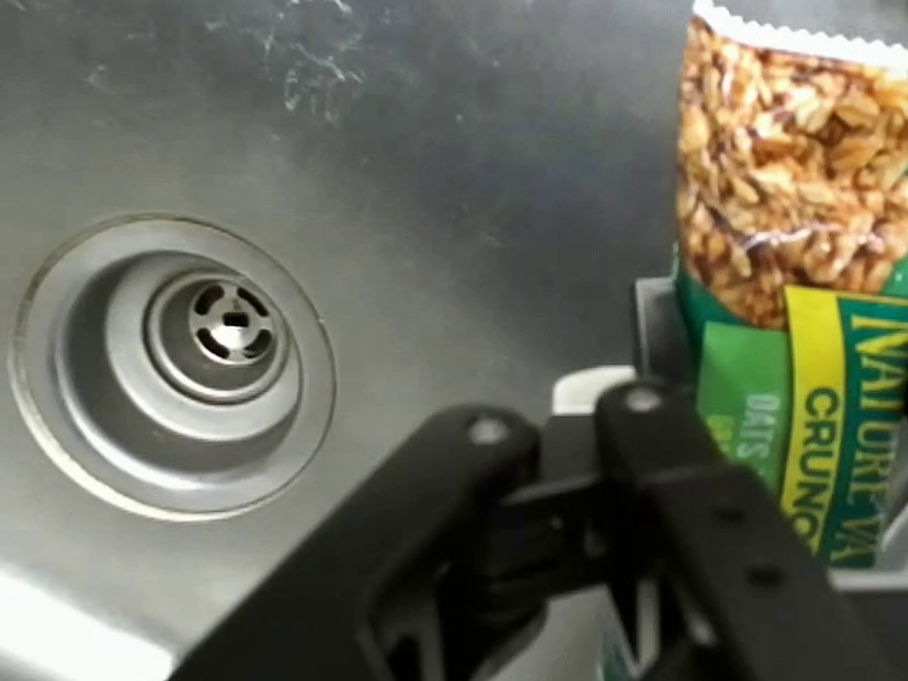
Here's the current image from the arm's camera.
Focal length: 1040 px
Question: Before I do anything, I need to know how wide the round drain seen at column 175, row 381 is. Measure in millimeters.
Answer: My estimate is 115 mm.

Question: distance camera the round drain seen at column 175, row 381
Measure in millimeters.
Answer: 408 mm from the camera.

